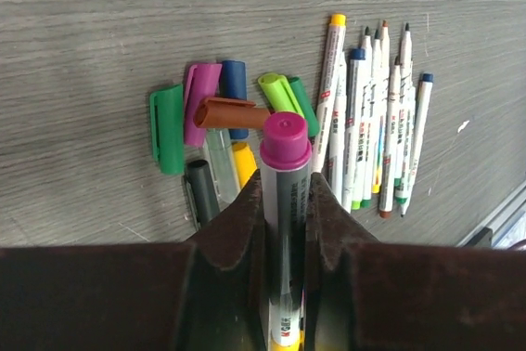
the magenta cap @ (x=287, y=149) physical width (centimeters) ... 1.1
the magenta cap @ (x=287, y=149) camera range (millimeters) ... 92
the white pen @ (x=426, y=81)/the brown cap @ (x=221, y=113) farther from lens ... white pen
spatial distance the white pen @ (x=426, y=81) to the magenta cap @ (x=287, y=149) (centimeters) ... 29.1
